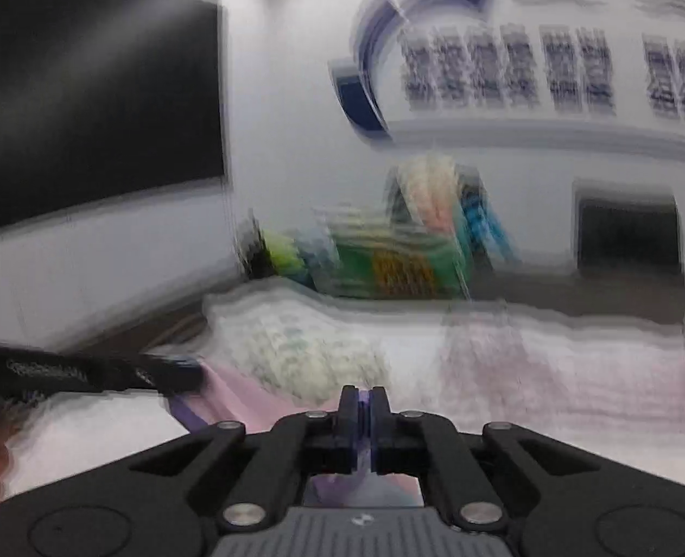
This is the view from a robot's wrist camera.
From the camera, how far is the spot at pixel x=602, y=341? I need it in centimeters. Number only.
51.6

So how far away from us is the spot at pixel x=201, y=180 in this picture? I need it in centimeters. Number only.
249.0

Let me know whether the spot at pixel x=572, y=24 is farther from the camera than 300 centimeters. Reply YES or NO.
NO

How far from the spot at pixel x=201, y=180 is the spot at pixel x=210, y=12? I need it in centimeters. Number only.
121.5

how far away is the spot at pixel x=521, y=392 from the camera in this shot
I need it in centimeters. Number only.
41.5

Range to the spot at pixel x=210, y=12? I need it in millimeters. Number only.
2262

